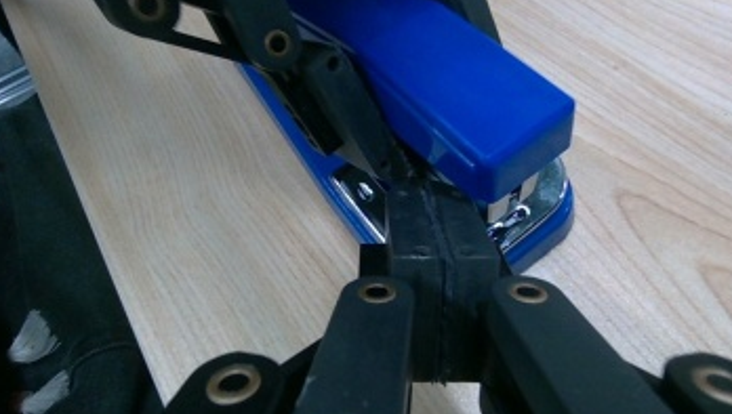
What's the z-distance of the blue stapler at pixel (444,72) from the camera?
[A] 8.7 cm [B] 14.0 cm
[A]
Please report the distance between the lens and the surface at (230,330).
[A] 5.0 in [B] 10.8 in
[A]
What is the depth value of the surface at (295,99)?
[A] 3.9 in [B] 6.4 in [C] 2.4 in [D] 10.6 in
[A]
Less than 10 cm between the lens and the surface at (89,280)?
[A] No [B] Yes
[A]
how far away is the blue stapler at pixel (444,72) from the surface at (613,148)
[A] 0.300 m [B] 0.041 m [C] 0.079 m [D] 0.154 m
[C]
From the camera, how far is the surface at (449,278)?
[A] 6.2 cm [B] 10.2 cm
[A]
